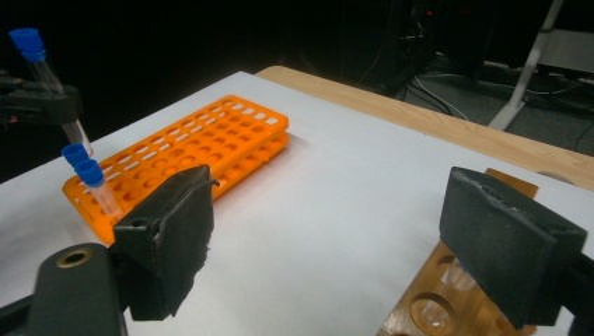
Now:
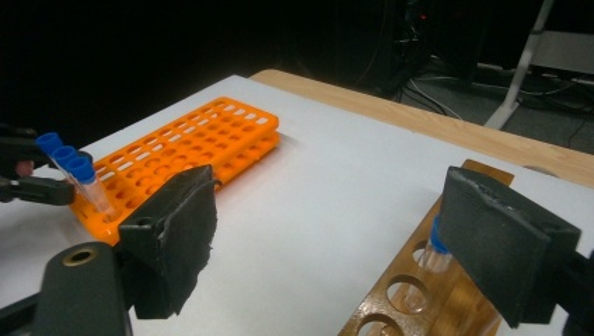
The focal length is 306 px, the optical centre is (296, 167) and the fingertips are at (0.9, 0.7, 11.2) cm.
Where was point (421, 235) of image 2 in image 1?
[443, 250]
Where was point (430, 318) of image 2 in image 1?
out of view
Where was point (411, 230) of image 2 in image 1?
[428, 240]
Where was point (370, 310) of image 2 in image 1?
[395, 329]
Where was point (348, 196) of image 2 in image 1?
[359, 201]
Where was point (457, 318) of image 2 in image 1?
[477, 334]
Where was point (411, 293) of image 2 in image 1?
[429, 306]
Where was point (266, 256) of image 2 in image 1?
[276, 261]
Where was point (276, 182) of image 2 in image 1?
[286, 185]
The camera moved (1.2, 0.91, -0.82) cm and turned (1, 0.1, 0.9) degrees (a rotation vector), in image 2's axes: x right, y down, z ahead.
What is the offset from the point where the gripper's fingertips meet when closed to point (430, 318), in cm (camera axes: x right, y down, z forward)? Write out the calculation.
Match in image 1: out of view, so can't triangulate
Estimated depth ~ 15.6 cm
Right of the camera = (x - centre x) * depth / focal length = (430 - 296) * 15.6 / 306 = 6.8 cm
Down from the camera = (y - centre y) * depth / focal length = (318 - 167) * 15.6 / 306 = 7.7 cm
Offset = (right, down, depth) - fingertips = (6.8, 7.7, 15.6) - (0.9, 0.7, 11.2) = (5.9, 7.0, 4.4) cm
Would closing now pinch that exact spot? no
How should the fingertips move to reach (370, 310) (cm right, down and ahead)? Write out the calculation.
Match in image 1: (395, 329)
Lens distortion: small
Without the rotation = (395, 329) rotated by (-1, -0.1, -0.9) degrees = (398, 334)
Shift in x = 398 - 370 = 28 px
Pixels from centre = 398 - 296 = 102 px
Depth = (focal length * move right - pixels from centre * move ahead) / shift = (306 * 1.2 - 102 * (-0.82)) / 28 = (367.2 - (-83.64)) / 28 = 450.84 / 28 = 16.1 cm
Right of the camera = (x - centre x) * depth / focal length = (370 - 296) * 16.1 / 306 = 3.9 cm
Down from the camera = (y - centre y) * depth / focal length = (310 - 167) * 16.1 / 306 = 7.5 cm
Offset = (right, down, depth) - fingertips = (3.9, 7.5, 16.1) - (0.9, 0.7, 11.2) = (3.0, 6.8, 4.9) cm
Would closing now pinch that exact spot? no
